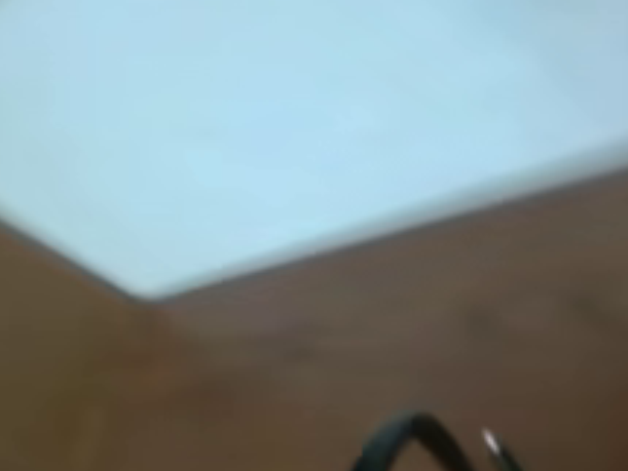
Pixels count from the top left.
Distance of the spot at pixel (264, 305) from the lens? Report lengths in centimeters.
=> 88.2 cm
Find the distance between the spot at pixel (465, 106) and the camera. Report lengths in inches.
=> 25.3 in
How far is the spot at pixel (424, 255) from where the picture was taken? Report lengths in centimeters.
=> 74.0 cm
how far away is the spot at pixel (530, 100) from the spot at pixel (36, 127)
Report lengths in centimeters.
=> 44.6 cm
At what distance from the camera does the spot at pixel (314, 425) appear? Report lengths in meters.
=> 0.731 m
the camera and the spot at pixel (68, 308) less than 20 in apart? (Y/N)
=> N
